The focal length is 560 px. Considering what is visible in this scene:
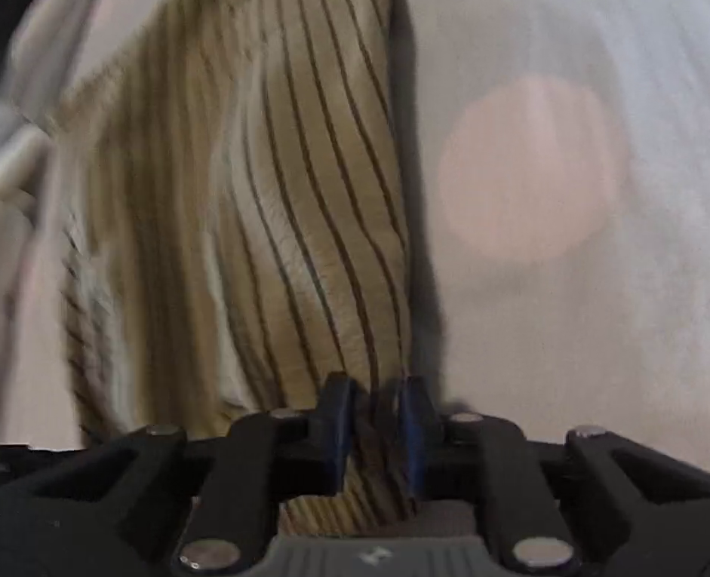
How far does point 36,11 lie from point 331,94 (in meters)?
0.538

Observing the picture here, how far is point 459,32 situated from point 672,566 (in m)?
0.230

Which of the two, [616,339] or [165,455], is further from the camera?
[616,339]

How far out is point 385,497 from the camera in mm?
142

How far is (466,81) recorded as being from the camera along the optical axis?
0.220 meters

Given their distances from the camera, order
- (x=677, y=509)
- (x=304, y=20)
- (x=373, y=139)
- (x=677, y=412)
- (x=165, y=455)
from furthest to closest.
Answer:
(x=304, y=20)
(x=373, y=139)
(x=677, y=412)
(x=165, y=455)
(x=677, y=509)

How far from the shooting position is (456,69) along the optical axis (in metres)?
0.225

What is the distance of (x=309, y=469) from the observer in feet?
0.295

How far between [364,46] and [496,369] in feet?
0.411

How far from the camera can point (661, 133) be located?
0.165m

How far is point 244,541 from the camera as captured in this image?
6.1 centimetres

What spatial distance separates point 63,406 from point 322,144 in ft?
0.918

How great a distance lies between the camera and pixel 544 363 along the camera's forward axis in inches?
6.79

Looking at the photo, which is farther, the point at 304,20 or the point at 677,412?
the point at 304,20

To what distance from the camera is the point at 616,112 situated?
0.177m

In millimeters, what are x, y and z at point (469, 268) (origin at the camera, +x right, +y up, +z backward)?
(40, 7, -197)

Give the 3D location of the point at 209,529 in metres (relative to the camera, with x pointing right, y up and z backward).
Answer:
(-0.018, -0.029, -0.063)

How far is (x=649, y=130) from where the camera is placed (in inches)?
6.64

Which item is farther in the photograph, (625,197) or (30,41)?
(30,41)

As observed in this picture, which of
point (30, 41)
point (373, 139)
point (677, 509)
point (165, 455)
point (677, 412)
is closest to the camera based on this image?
point (677, 509)

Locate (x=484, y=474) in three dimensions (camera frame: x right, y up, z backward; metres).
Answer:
(0.019, -0.027, -0.078)

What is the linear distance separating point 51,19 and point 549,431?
25.30 inches

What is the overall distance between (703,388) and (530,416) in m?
0.056
